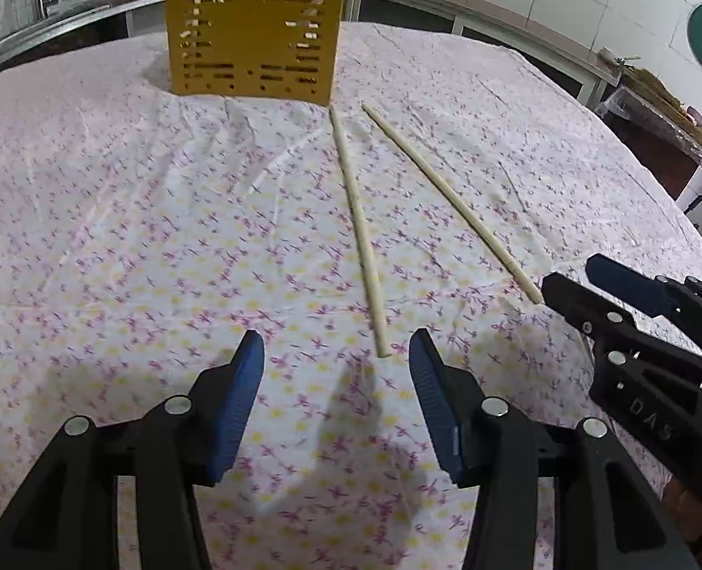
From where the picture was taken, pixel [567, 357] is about 17.2 centimeters away.
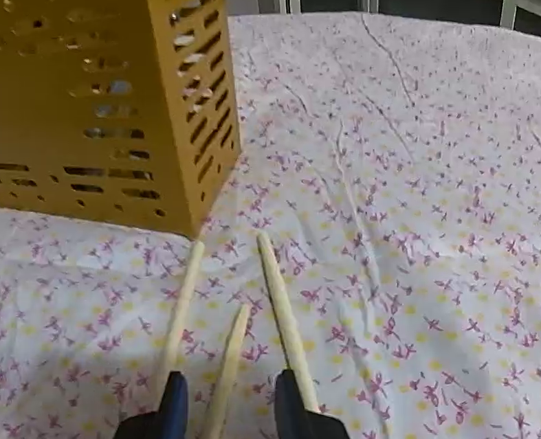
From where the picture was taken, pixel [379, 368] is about 13.9 centimeters away.
